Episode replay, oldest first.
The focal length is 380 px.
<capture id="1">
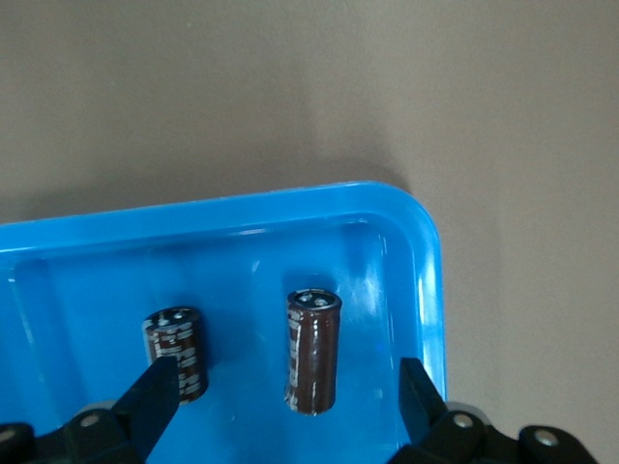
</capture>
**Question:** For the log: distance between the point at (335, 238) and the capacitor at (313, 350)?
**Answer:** 6.0cm.

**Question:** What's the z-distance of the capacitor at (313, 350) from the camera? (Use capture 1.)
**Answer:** 18.7cm.

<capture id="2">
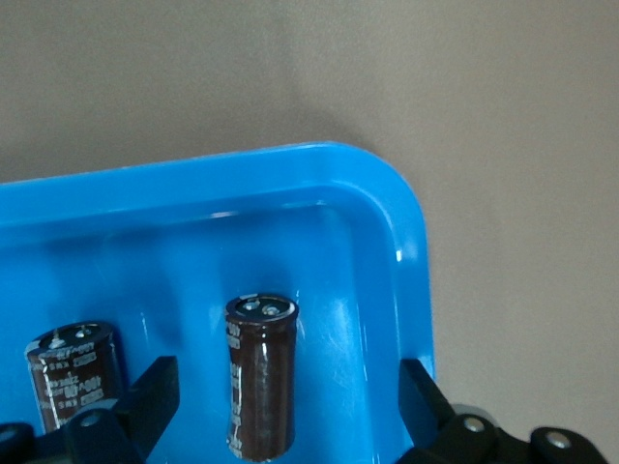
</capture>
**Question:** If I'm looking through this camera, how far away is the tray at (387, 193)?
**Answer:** 12.5cm.

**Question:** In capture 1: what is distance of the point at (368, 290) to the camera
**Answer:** 21.1cm.

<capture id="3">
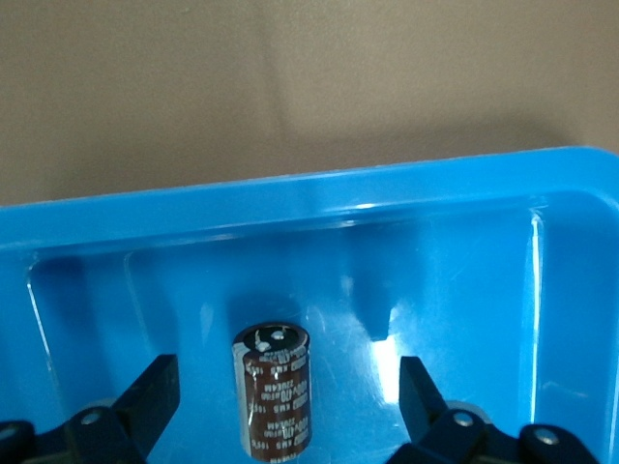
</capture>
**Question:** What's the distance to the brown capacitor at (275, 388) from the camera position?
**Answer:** 13.5cm.

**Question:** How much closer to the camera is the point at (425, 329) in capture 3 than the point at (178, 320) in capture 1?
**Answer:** 3.2cm.

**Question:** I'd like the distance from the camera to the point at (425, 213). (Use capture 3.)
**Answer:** 15.2cm.

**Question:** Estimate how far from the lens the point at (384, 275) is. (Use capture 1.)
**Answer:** 20.8cm.

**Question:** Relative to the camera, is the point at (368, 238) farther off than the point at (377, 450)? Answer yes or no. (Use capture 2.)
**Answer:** No.

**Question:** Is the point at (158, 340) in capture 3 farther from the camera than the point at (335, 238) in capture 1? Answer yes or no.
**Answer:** No.

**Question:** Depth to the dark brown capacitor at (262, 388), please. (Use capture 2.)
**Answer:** 14.0cm.

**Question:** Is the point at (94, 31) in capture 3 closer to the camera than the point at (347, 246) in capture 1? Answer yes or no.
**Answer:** Yes.

